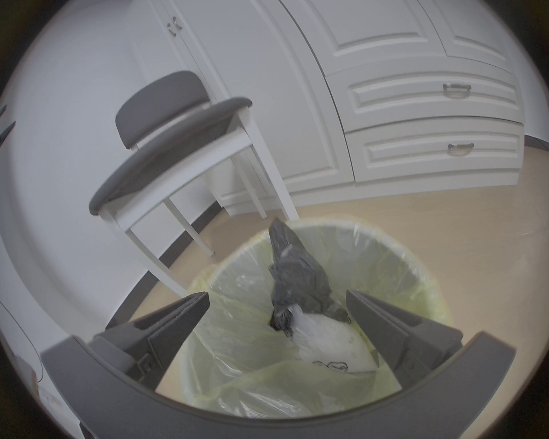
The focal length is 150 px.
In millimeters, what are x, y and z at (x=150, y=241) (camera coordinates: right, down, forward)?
(-756, 128, 735)

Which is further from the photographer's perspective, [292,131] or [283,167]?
[283,167]

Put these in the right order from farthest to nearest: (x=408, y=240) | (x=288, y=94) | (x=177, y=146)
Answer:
(x=288, y=94) → (x=408, y=240) → (x=177, y=146)

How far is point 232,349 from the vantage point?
13.8cm

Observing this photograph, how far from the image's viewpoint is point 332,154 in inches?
18.53

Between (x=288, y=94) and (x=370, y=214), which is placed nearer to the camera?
(x=288, y=94)

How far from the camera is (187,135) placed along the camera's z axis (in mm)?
204

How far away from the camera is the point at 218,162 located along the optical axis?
25.7 cm

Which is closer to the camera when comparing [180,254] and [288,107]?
[288,107]

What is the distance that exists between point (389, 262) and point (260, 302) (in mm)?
170

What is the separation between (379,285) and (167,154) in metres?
0.351

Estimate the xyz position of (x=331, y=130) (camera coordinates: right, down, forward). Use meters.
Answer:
(0.185, -0.290, 0.417)

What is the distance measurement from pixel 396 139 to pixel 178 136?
0.563 meters

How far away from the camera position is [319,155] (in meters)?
0.493

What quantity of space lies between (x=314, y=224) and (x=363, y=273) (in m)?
0.076

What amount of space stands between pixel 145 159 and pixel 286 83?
1.493 feet

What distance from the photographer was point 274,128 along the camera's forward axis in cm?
49.0

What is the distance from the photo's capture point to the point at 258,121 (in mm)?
493

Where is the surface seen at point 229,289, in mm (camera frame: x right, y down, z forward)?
(-59, 91, 179)

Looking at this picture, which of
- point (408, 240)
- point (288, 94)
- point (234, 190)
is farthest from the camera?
point (234, 190)

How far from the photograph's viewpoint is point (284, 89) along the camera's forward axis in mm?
381

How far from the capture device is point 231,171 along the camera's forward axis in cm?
70.7

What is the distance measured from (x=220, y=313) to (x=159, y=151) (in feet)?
0.843
